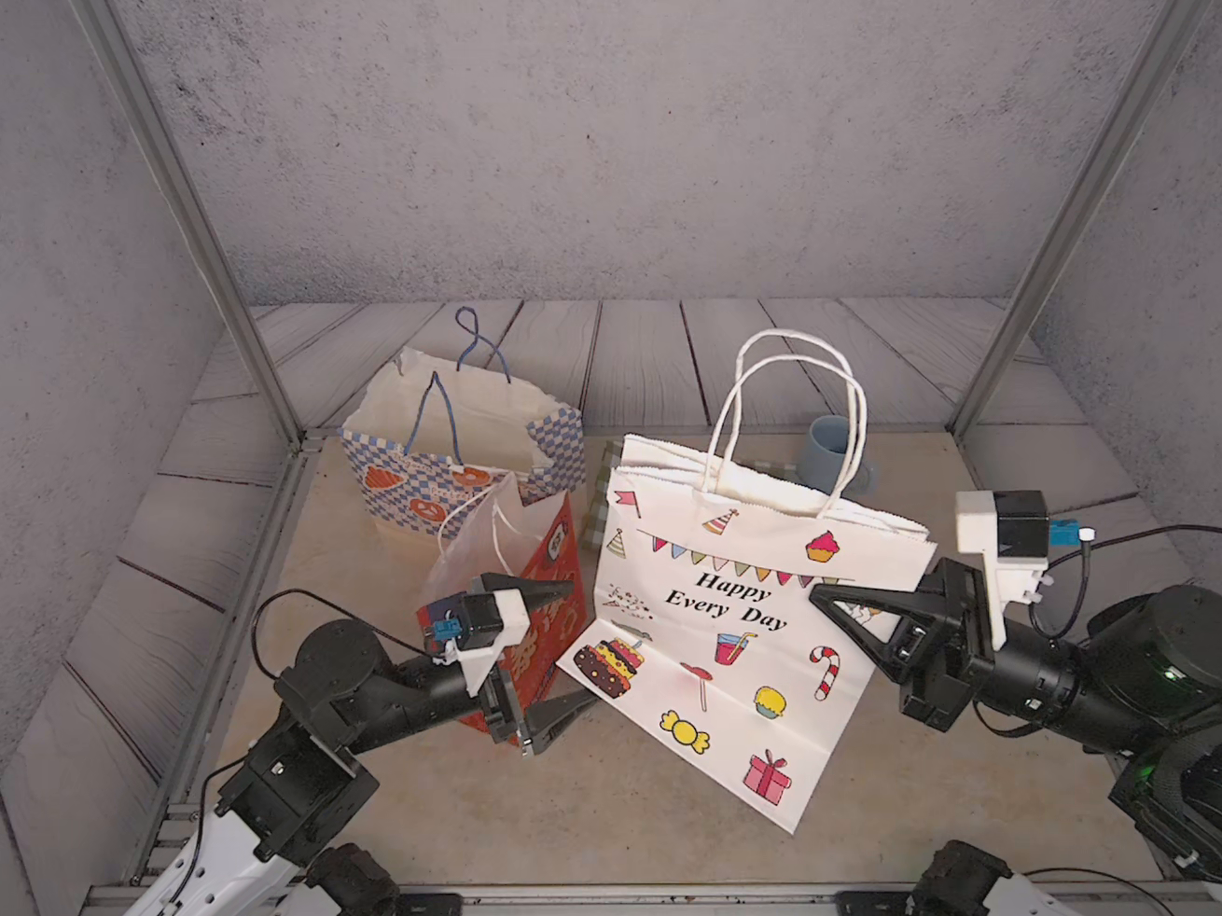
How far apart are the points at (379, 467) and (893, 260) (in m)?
0.787
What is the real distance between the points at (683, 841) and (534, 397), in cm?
56.2
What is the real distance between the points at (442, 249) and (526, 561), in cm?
52.5
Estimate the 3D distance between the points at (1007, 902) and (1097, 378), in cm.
67.6
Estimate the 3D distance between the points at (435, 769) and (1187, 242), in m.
1.070
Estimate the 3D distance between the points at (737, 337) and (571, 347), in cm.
26.7
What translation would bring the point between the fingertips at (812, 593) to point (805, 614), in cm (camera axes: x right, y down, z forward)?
-0.3, 1.5, 0.5
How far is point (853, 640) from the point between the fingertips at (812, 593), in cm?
4.1
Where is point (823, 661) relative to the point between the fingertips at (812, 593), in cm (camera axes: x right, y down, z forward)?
1.5, 5.2, 2.2
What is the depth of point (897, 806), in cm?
83.8
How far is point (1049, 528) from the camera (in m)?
0.394
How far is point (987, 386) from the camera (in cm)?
117.0
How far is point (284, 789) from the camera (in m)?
0.493
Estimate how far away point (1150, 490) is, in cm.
85.9
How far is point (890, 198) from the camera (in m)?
0.959
